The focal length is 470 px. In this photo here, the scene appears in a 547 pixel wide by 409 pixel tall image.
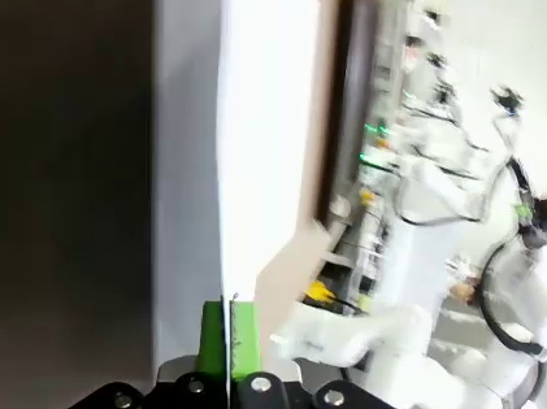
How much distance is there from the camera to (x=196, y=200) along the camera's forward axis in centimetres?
27.6

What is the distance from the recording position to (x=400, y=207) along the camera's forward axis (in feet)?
8.793

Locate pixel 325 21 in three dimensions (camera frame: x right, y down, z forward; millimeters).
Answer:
(69, -228, 559)

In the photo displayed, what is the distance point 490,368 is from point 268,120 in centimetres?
97.4

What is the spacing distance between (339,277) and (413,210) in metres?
0.629

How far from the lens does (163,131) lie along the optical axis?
0.258 metres

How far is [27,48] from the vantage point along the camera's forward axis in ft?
0.504

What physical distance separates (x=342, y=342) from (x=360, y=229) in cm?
186.6

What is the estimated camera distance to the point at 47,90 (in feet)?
0.555

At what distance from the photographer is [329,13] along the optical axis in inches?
22.62

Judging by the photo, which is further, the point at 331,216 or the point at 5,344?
the point at 331,216

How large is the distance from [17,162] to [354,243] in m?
2.741

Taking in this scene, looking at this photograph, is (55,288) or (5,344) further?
(55,288)

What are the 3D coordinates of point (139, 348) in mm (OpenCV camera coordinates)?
(-86, 96, 291)

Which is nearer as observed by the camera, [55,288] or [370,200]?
[55,288]

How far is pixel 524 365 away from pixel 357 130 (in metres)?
0.683

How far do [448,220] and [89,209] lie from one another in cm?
254.3

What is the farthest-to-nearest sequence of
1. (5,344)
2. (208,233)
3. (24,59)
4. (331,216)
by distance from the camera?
(331,216), (208,233), (5,344), (24,59)

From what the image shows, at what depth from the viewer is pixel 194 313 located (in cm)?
30.3

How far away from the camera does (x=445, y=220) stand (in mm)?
2527

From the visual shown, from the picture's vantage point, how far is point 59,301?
0.205 m

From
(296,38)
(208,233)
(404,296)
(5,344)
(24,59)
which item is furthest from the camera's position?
(404,296)

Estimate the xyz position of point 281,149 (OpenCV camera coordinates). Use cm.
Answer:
(0.9, -5.7, 49.4)
